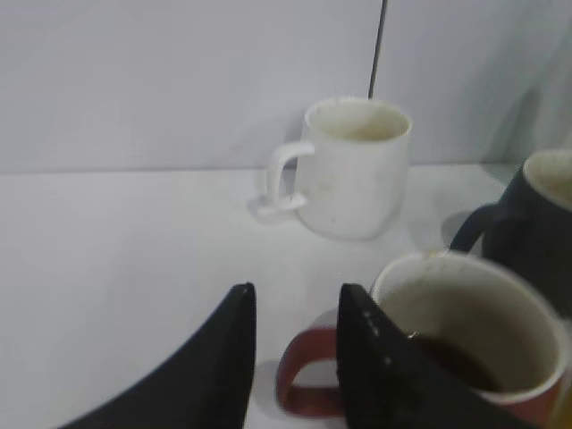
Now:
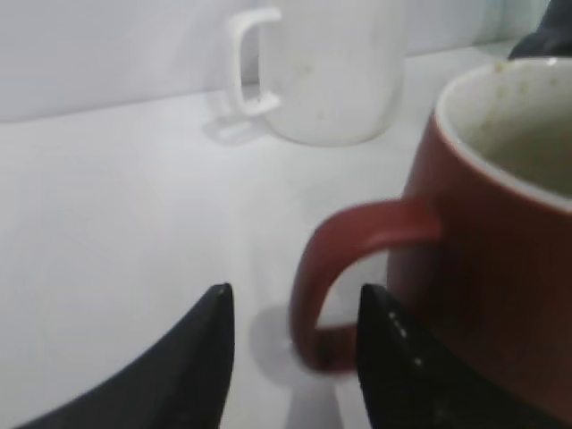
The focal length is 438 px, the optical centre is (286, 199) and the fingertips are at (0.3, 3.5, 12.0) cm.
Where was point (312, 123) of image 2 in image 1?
[327, 223]
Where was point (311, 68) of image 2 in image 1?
[331, 188]
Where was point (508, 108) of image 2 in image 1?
[434, 277]
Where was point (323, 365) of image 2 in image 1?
[294, 410]
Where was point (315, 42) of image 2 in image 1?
[335, 174]
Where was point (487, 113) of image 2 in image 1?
[418, 278]
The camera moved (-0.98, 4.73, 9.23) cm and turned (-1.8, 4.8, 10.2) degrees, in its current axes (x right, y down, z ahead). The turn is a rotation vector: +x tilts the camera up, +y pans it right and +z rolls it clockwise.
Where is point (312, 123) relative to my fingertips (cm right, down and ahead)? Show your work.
Match in image 1: (327, 223)
Lens distortion: small
Corrected for the turn = (327, 223) rotated by (1.8, -4.8, -10.2) degrees = (293, 205)
Disparity in y = 205 - 123 = 82 px
Pixels from centre = 205 - 199 = 6 px
Depth = (focal length * move down - pixels from centre * move ahead) / disparity = (438 * 4.73 - 6 * 9.23) / 82 = (2071.74 - 55.38) / 82 = 2016.36 / 82 = 24.6 cm
Right of the camera = (x - centre x) * depth / focal length = (312 - 286) * 24.6 / 438 = 1.5 cm
Down from the camera = (y - centre y) * depth / focal length = (123 - 199) * 24.6 / 438 = -4.3 cm
From the fingertips = (right, down, depth) - fingertips = (1.5, -4.3, 24.6) - (0.3, 3.5, 12.0) = (1.2, -7.8, 12.6) cm
If I closed now, would that point be between the fingertips? no
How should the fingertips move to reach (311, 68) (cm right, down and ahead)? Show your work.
Match in image 1: (331, 188)
Lens distortion: small
Corrected for the turn = (331, 188) rotated by (1.8, -4.8, -10.2) degrees = (291, 170)
Disparity in y = 170 - 68 = 102 px
Pixels from centre = 170 - 199 = -29 px
Depth = (focal length * move down - pixels from centre * move ahead) / disparity = (438 * 4.73 - (-29) * 9.23) / 102 = (2071.74 - (-267.67)) / 102 = 2339.41 / 102 = 22.9 cm
Right of the camera = (x - centre x) * depth / focal length = (311 - 286) * 22.9 / 438 = 1.3 cm
Down from the camera = (y - centre y) * depth / focal length = (68 - 199) * 22.9 / 438 = -6.8 cm
From the fingertips = (right, down, depth) - fingertips = (1.3, -6.8, 22.9) - (0.3, 3.5, 12.0) = (1.0, -10.3, 10.9) cm
If I closed now, would that point be between the fingertips? no
